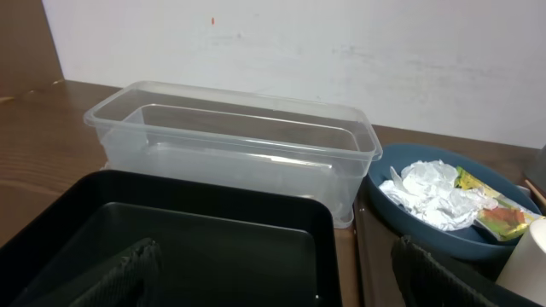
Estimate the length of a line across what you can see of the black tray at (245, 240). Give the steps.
Real size ~ 27.6 cm
Edges: (14, 238), (333, 238)
Size in pixels = 333 - 14 = 319 px
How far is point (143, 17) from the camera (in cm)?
55.9
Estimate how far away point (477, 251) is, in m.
0.27
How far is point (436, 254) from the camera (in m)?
0.07
